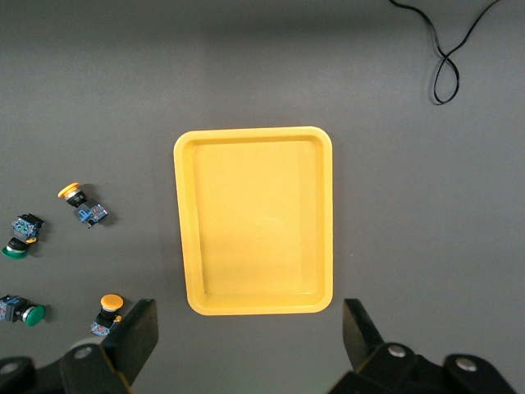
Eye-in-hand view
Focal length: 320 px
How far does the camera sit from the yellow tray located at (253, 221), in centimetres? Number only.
57.9
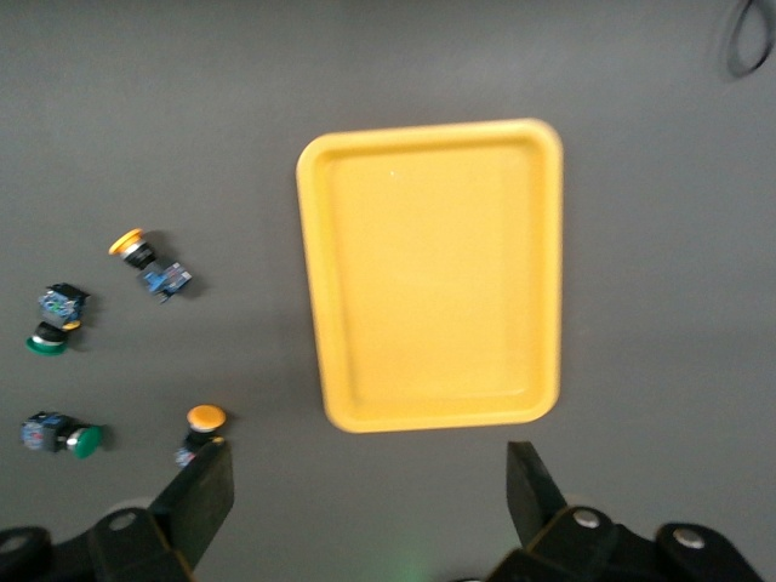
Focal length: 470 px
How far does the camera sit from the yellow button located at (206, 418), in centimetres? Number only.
56.2
